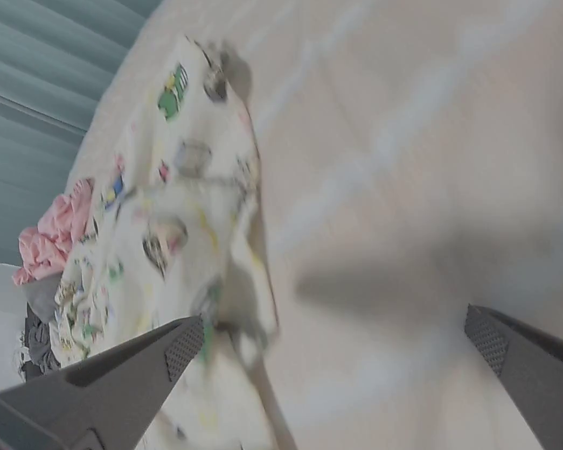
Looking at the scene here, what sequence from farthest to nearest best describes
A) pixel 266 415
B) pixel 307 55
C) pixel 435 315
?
1. pixel 307 55
2. pixel 266 415
3. pixel 435 315

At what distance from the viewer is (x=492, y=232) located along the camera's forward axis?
0.07m

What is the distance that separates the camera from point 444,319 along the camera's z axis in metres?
0.08

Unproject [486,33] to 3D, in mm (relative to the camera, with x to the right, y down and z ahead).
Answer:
(82, -76, 76)

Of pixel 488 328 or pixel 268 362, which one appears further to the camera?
pixel 268 362

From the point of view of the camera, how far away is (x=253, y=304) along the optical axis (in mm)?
144

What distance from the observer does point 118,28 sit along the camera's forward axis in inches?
43.40

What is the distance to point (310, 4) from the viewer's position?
156 millimetres

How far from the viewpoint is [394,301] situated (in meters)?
0.09

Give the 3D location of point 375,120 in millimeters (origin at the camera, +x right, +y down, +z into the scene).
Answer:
(40, -44, 109)

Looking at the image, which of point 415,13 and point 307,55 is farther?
point 307,55

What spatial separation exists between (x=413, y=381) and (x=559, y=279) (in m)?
0.06

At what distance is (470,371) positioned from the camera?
0.234 feet

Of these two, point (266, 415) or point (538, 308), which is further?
point (266, 415)

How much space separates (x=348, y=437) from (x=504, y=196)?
0.11 m

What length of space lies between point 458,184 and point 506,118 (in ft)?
0.10

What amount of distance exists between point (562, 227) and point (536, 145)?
0.03 meters

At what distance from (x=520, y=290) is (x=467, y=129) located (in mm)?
58

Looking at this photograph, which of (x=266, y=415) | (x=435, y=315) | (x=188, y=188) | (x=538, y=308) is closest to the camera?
(x=538, y=308)

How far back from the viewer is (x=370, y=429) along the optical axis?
0.298 ft

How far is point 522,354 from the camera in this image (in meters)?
0.05

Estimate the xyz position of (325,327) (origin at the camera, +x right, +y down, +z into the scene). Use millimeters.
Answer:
(17, 42, 112)

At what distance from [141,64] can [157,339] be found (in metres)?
0.71
